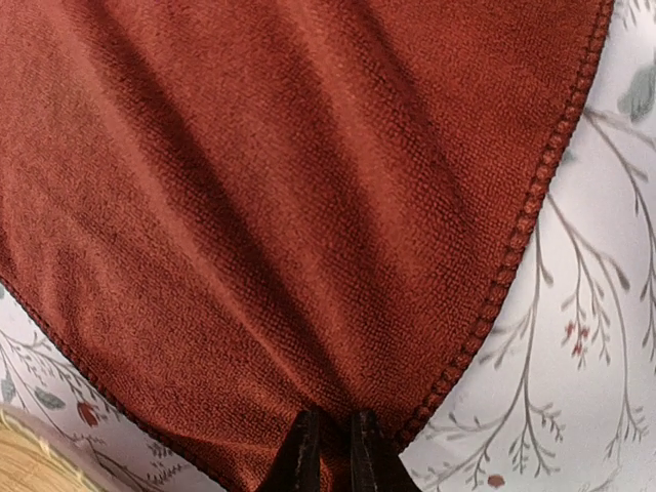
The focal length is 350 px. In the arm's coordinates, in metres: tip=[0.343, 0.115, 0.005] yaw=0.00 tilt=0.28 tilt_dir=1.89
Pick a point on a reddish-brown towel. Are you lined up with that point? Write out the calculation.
Reddish-brown towel: at (270, 204)
Spot straight below the gripper: (334, 420)
Error right in the picture ≈ -0.015 m
Error up in the picture ≈ 0.063 m
Picture right, in the arm's axes = (cos(yaw), sin(yaw)) = (cos(0.00), sin(0.00)) = (1.000, 0.000)
Picture up, in the arm's axes = (-sin(yaw), cos(yaw)) = (0.000, 1.000)
Move = error right · picture right + error up · picture up = -0.015 · (1.000, 0.000) + 0.063 · (0.000, 1.000) = (-0.015, 0.063) m
New position = tip + move = (0.343, 0.115) + (-0.015, 0.063) = (0.328, 0.178) m
Distance to move = √((-0.015)² + 0.063²) = 0.065 m
Lined up (within 0.02 m)? 0.065 ≥ 0.02, so no
